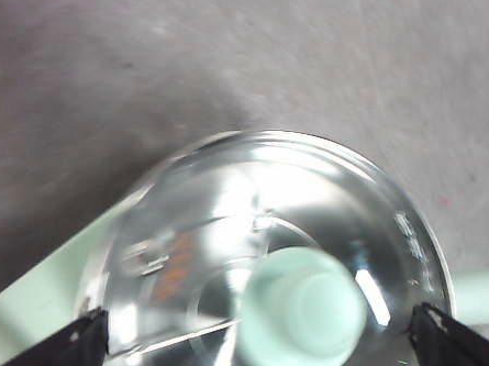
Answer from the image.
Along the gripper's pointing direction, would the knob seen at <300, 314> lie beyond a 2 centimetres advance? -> Yes
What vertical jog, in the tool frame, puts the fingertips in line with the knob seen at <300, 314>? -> Down by 2.2 centimetres
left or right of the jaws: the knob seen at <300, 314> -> right
